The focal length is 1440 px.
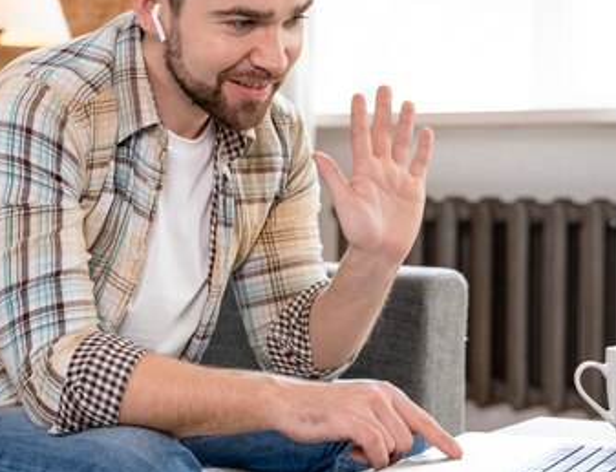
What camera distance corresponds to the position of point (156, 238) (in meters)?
1.82

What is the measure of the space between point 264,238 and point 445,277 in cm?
50

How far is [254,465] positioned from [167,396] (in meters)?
0.44

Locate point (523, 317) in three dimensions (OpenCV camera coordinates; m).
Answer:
(0.56, 0.21, 3.79)

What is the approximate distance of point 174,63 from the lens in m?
1.78

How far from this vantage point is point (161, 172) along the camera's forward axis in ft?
5.92

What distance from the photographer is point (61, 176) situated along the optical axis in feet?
5.43

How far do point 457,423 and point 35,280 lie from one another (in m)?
1.09

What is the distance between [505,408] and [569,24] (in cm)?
107

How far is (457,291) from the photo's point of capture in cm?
244

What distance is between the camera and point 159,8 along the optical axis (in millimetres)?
1786

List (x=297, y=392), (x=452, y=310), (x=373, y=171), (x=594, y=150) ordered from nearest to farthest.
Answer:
(x=297, y=392) < (x=373, y=171) < (x=452, y=310) < (x=594, y=150)

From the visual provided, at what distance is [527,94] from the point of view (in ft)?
13.2

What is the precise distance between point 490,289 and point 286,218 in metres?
1.90

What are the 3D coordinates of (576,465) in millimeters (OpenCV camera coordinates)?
(247, 210, 1333)

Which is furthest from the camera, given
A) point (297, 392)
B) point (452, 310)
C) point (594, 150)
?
point (594, 150)

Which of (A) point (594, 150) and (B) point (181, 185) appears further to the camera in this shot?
(A) point (594, 150)

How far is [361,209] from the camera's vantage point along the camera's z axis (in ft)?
5.60

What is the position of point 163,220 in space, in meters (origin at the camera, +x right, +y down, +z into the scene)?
(-0.18, -0.02, 1.84)

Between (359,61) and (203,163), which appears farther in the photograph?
(359,61)

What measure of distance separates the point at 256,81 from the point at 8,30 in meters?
2.44

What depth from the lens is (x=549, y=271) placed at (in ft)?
12.3

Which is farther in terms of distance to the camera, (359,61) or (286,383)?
(359,61)
